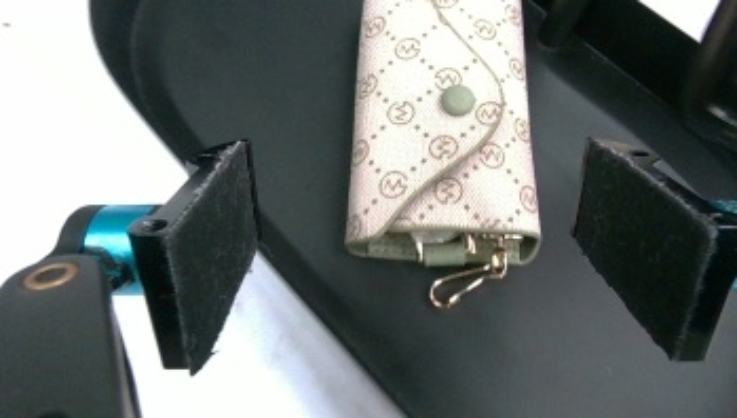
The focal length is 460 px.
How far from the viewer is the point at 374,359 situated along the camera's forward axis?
14.7cm

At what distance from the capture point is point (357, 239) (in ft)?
0.452

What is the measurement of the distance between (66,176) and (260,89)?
0.251 feet

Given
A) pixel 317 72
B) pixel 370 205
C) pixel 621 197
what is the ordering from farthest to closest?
pixel 317 72 > pixel 370 205 > pixel 621 197

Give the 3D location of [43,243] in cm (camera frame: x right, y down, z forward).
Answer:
(-11.1, 1.2, 15.9)

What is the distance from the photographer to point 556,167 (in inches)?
6.53

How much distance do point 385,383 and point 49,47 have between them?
18.5cm

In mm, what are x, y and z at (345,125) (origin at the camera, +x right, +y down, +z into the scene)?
(-9, -32, 174)

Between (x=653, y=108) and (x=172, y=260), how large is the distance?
18.0cm

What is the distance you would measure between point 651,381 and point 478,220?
0.076 metres

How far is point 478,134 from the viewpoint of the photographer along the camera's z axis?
0.136 meters

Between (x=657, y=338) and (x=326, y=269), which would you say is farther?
(x=326, y=269)

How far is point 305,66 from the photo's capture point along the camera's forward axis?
18.3 cm

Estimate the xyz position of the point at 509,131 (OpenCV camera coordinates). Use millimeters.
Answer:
(45, -24, 143)

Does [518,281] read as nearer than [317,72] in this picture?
Yes

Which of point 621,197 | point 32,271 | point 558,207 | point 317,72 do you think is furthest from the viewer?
point 317,72

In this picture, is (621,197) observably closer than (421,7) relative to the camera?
Yes

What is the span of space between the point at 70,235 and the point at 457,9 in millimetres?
134

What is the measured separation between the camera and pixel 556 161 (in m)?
0.167

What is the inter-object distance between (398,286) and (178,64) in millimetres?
123

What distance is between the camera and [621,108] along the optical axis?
17.4 cm

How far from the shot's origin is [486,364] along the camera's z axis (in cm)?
14.6

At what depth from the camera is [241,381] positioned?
144mm
